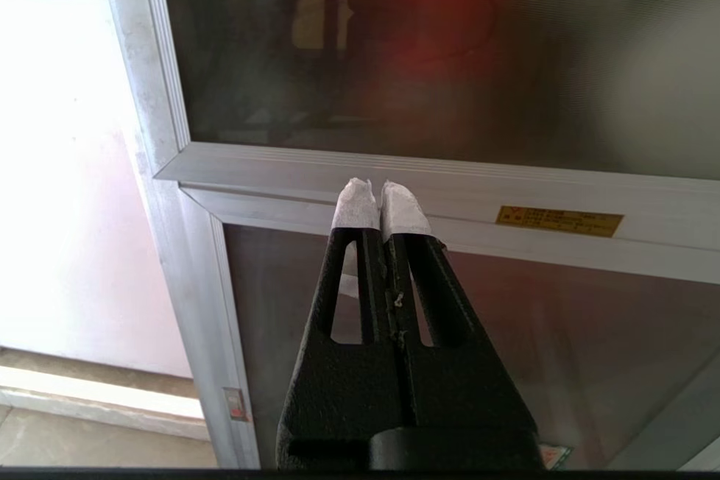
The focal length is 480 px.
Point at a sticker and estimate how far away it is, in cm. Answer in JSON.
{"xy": [581, 223], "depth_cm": 34.6}
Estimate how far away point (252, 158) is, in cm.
37.1
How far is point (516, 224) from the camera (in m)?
0.36
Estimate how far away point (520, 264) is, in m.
0.38
